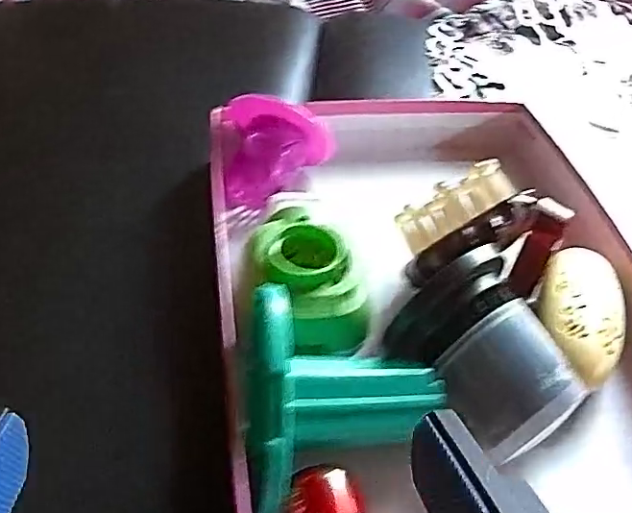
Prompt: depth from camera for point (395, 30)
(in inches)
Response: 18.2 inches

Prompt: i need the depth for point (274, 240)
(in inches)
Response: 8.7 inches

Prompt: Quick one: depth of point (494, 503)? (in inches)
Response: 3.4 inches

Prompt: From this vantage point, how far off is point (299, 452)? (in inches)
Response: 7.9 inches

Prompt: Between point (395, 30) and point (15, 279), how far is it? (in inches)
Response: 14.0 inches

